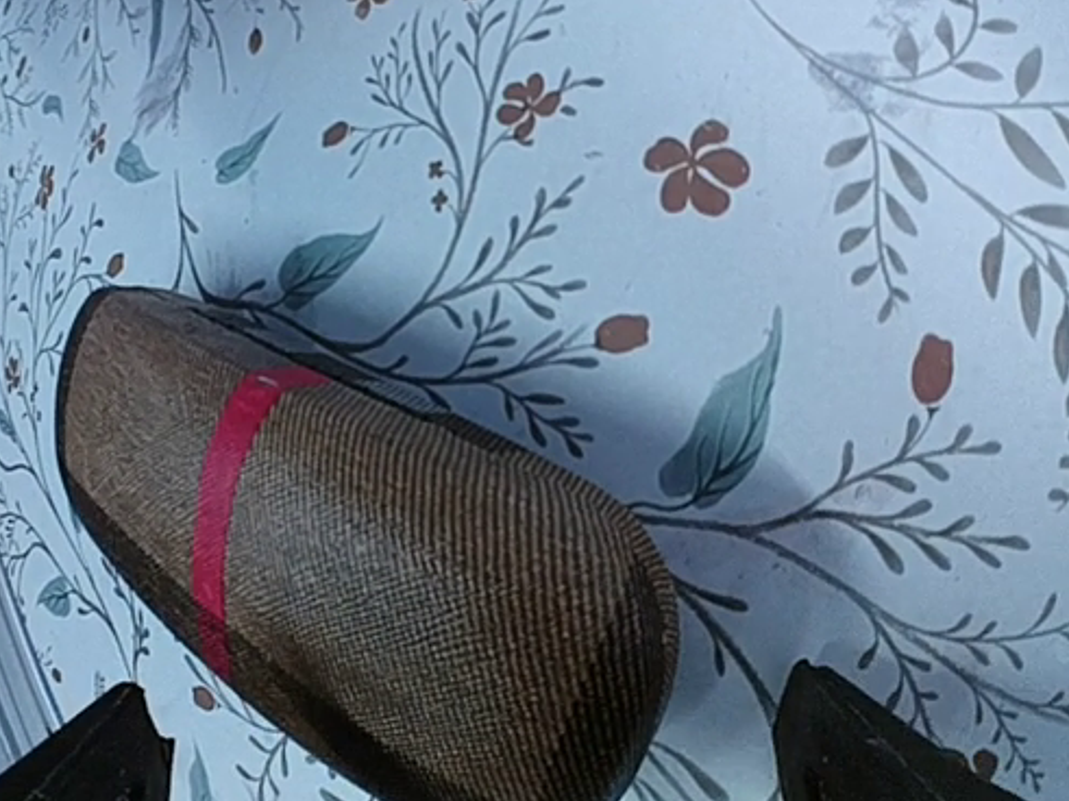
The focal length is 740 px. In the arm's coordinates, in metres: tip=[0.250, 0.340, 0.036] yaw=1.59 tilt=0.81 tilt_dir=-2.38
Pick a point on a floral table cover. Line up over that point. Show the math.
Floral table cover: at (717, 162)
Going straight down, the gripper lands at: (473, 728)
Offset right in the picture ≈ 0.029 m
Offset up in the picture ≈ 0.082 m
Picture right, in the arm's axes = (cos(yaw), sin(yaw)) = (cos(1.59), sin(1.59)) = (-0.019, 1.000)
Picture up, in the arm's axes = (-sin(yaw), cos(yaw)) = (-1.000, -0.019)
Move = offset right × picture right + offset up × picture up = 0.029 × (-0.019, 1.000) + 0.082 × (-1.000, -0.019) = (-0.083, 0.027) m
New position = tip + move = (0.250, 0.340) + (-0.083, 0.027) = (0.167, 0.367) m
Distance to move = √((-0.083)² + 0.027²) = 0.087 m
Lined up to begin with (within 0.02 m)? 0.087 ≥ 0.02, so no
